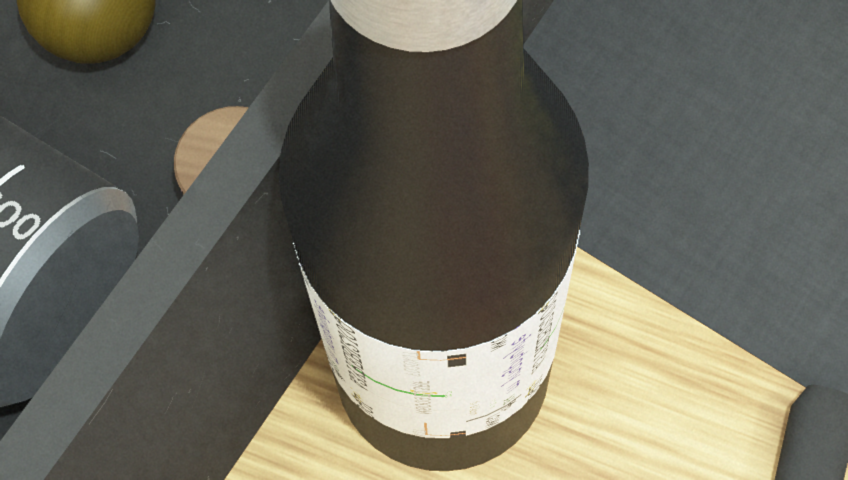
**Question:** Find how much deeper point (x=161, y=210) is than point (x=379, y=283) in this image.
**Answer:** 0.159 m

**Question:** How far off is point (x=54, y=67) from whoever took this picture?
**Answer:** 0.449 m

**Question:** Which sits further from the lens, point (x=58, y=107) or point (x=244, y=386)?
**Answer:** point (x=58, y=107)

**Question:** Which has the larger distance to the camera, point (x=546, y=128) or point (x=87, y=294)?
**Answer:** point (x=87, y=294)

**Question:** Distance from point (x=244, y=386) to point (x=379, y=283)?
**Answer:** 0.113 m

